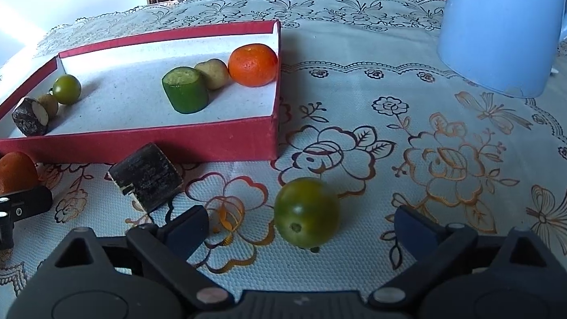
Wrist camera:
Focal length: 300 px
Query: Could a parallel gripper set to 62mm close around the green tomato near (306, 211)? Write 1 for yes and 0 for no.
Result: 1
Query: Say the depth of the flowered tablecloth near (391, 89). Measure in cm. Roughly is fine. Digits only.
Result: 26
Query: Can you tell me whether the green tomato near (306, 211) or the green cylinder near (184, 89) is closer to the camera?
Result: green tomato
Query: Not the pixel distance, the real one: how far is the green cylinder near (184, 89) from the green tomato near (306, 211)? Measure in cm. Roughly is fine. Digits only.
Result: 14
